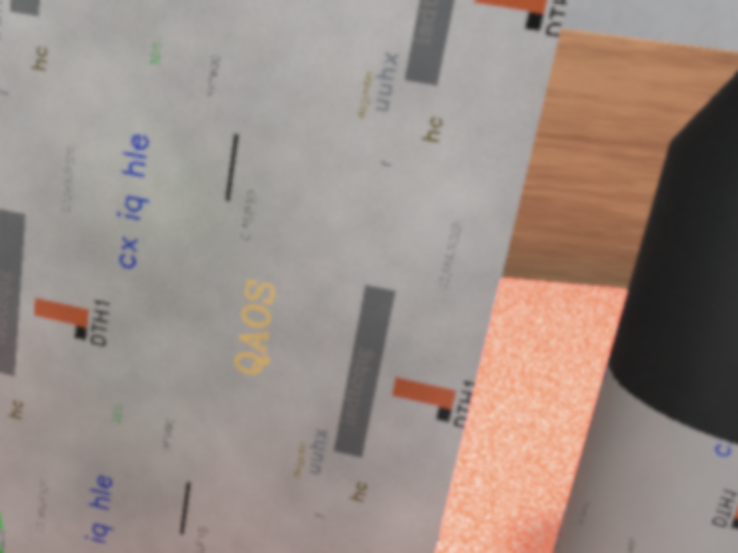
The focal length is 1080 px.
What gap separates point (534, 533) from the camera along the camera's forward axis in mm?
571

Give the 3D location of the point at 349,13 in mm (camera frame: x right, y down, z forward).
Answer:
(-6, -83, 346)

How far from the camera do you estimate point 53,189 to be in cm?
37.6

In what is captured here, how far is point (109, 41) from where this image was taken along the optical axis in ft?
1.172

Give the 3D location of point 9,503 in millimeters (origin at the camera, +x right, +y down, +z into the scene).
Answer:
(-144, 91, 419)

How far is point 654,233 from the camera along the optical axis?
35.7cm

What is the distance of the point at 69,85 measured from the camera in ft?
1.193

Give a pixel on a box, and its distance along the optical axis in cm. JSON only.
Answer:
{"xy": [223, 257], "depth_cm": 37.6}

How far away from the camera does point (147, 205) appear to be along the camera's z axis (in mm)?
373

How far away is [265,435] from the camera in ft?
1.296

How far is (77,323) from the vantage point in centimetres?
39.1
